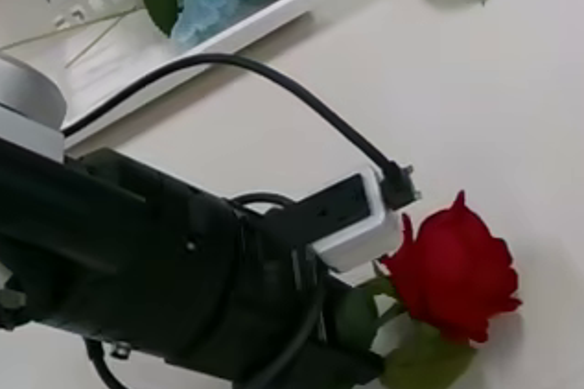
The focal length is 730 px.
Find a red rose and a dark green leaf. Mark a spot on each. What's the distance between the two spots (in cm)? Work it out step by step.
Red rose: at (454, 271), depth ≈ 39.4 cm
Dark green leaf: at (424, 365), depth ≈ 42.7 cm
Offset across the image ≈ 6.1 cm
Depth offset = 42.7 - 39.4 = 3.3 cm
Total distance = sqrt(offset across the image^2 + depth offset^2) = sqrt(6.1^2 + 3.3^2) = 6.9 cm
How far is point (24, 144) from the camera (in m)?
0.29
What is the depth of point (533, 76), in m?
0.57
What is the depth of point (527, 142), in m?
0.53
